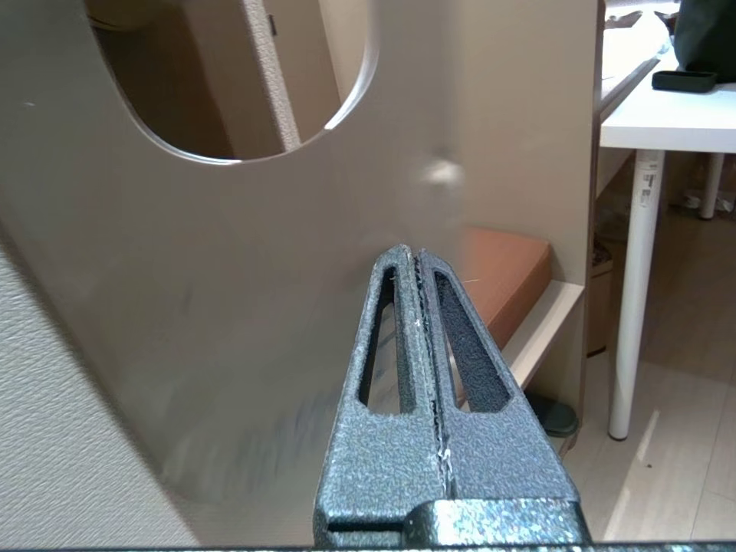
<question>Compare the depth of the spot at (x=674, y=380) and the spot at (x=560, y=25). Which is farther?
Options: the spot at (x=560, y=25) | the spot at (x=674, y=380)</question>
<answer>the spot at (x=674, y=380)</answer>
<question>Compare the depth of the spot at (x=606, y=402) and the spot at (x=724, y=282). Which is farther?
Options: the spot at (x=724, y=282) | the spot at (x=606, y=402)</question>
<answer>the spot at (x=724, y=282)</answer>
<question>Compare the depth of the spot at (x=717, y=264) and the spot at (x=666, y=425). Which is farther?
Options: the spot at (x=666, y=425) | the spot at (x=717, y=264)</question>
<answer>the spot at (x=717, y=264)</answer>
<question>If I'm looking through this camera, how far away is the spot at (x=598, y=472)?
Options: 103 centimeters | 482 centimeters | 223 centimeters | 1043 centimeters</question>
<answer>103 centimeters</answer>
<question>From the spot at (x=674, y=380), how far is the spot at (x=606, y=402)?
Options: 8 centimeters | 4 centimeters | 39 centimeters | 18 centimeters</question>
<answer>18 centimeters</answer>
